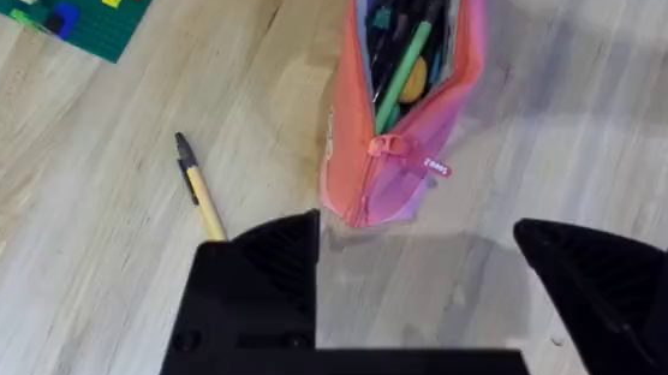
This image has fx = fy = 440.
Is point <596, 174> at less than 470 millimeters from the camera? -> Yep
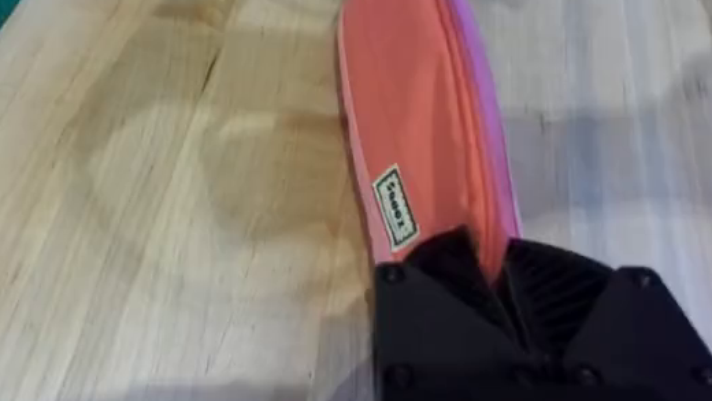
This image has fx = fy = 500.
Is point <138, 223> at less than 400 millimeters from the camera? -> Yep
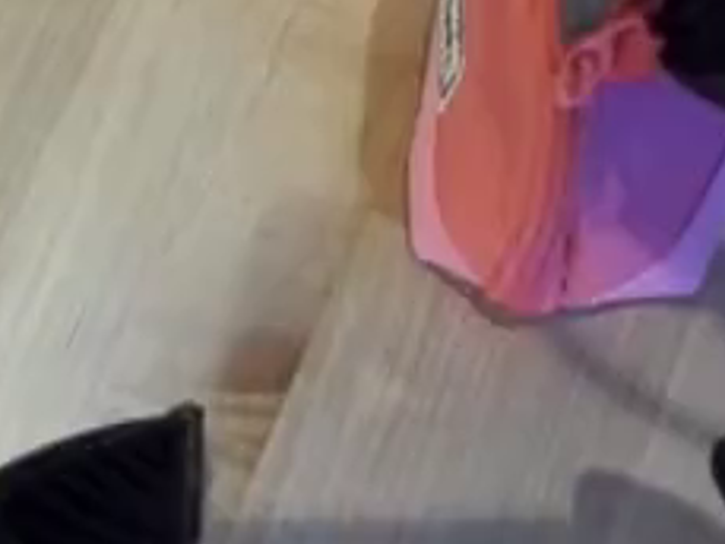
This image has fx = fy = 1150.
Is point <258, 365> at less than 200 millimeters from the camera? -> Nope
